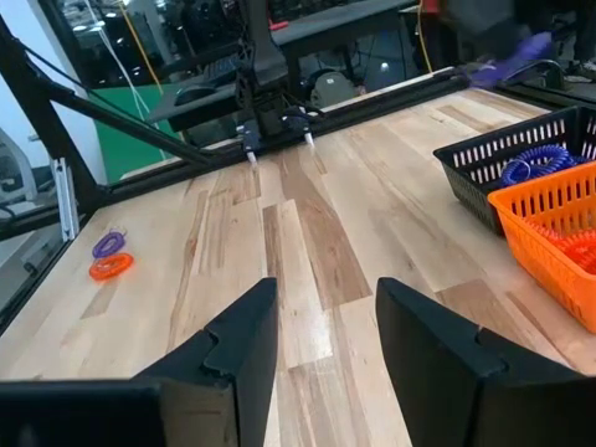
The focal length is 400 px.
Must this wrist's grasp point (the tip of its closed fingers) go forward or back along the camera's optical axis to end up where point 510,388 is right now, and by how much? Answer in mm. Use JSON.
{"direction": "back", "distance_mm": 56}

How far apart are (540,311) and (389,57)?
3049 mm

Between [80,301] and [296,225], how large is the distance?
0.880 feet

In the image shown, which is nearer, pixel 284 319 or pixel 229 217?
pixel 284 319

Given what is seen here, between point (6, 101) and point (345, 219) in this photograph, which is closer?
point (345, 219)

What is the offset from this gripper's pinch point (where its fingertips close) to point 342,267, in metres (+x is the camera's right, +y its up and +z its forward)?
(0.031, -0.022, 0.266)

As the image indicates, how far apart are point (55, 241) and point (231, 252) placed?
15.10 inches

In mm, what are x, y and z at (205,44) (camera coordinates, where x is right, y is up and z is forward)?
(-805, 1559, 3495)

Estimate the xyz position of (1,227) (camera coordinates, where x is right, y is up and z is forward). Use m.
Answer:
(-0.562, -0.008, 0.755)

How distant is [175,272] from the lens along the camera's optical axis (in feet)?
1.508

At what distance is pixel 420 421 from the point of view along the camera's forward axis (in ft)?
0.261

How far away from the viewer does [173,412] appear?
36 mm

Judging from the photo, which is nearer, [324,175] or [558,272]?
[558,272]

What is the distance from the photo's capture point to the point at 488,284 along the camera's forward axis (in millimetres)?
304

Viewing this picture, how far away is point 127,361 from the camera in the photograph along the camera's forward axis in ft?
1.147

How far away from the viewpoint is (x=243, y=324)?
0.250 feet

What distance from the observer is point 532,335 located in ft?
0.839

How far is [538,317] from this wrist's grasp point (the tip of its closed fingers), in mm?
220

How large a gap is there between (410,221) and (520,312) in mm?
152

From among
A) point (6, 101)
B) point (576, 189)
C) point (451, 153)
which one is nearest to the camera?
point (576, 189)

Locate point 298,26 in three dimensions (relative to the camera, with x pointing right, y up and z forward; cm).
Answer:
(0.2, 58.2, 119.2)

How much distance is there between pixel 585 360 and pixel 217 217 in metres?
0.432

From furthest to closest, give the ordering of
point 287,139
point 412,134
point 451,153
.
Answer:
1. point 287,139
2. point 412,134
3. point 451,153

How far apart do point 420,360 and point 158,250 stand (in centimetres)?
48.7

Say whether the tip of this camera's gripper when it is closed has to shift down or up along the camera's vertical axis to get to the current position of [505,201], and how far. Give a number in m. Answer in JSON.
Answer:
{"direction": "up", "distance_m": 0.035}

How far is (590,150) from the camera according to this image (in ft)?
1.278

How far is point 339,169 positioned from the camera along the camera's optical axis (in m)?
0.570
